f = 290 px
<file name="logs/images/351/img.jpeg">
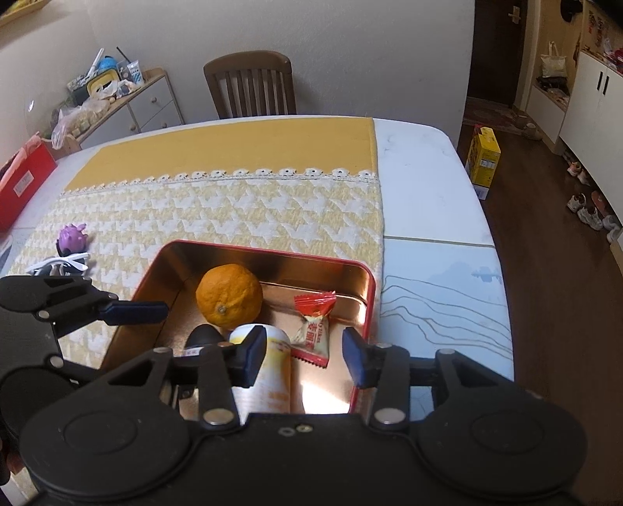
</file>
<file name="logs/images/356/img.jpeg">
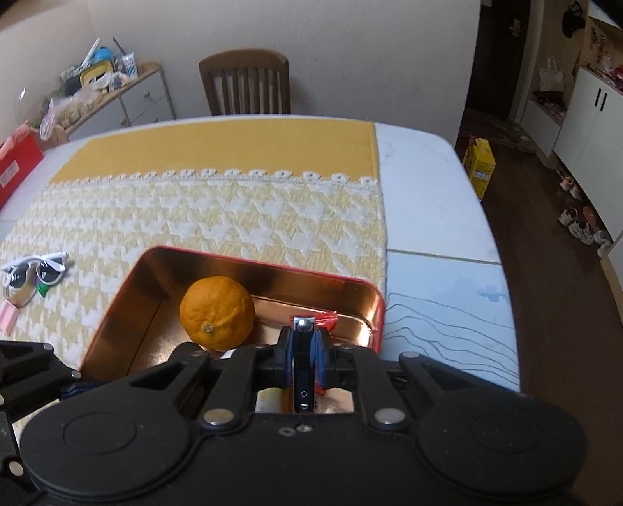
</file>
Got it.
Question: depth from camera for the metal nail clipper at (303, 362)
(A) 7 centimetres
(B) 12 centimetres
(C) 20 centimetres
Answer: B

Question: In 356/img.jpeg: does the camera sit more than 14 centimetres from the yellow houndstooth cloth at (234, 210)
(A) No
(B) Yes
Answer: B

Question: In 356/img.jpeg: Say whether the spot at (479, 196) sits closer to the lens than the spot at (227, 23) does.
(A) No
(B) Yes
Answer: A

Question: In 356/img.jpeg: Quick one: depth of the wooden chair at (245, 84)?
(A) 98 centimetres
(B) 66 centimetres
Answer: A

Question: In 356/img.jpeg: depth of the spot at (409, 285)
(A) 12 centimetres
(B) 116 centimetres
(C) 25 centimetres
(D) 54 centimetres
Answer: C

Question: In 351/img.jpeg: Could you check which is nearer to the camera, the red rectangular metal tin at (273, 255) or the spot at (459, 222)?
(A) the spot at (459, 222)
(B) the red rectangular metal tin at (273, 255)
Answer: B

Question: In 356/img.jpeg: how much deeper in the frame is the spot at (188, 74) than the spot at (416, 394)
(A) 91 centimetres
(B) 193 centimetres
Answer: A

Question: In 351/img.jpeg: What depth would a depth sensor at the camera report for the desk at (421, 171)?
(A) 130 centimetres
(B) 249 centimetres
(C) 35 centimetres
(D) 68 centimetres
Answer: C

